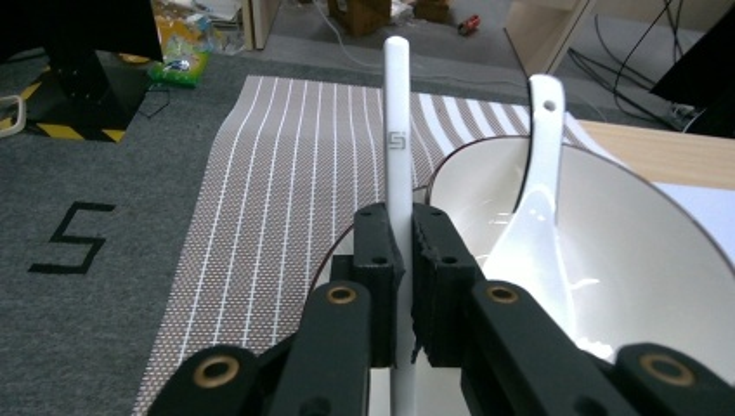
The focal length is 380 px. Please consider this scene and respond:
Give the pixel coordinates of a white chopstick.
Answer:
(399, 148)

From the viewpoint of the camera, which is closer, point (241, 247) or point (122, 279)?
point (241, 247)

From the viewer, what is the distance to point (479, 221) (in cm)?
16.7

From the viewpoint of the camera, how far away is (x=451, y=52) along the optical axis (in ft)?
5.624

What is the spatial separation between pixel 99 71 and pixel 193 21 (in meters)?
0.463

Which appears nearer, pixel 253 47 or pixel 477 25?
pixel 253 47

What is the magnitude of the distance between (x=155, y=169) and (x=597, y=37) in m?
2.269

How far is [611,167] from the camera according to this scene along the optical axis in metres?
0.166

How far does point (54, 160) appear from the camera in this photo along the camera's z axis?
1007 millimetres

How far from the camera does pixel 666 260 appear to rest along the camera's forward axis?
151mm

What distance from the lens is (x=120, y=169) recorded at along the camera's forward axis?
101.9 centimetres

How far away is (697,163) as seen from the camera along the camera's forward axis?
0.333 m

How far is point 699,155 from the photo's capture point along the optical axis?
0.343 m

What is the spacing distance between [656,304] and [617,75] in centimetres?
212.2

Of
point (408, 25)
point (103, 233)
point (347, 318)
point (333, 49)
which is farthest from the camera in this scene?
point (408, 25)

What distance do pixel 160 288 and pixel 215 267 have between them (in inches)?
30.26

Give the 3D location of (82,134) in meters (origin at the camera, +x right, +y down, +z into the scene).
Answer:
(-0.812, -0.213, 1.065)

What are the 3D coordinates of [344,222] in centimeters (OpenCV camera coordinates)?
(-1.3, 0.8, 21.6)
